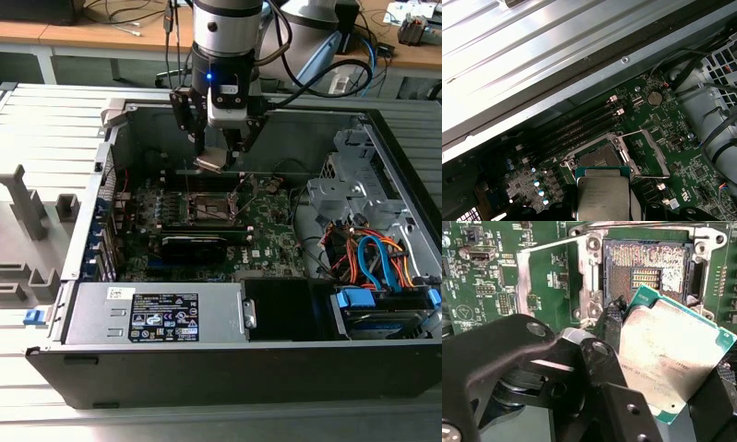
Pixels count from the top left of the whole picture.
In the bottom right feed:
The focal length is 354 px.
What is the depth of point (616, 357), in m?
0.12
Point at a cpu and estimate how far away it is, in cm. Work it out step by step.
Pixel: (671, 362)
Edge pixels: (621, 329), (703, 381)
Size in the image = sqrt((703 - 621)^2 + (381 - 329)^2) = 97 px
True size ≈ 4.0 cm
Depth = focal length * true size / size in the image = 354 * 4.0 / 97 = 14.6 cm
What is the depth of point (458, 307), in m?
0.26
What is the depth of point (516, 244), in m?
0.23
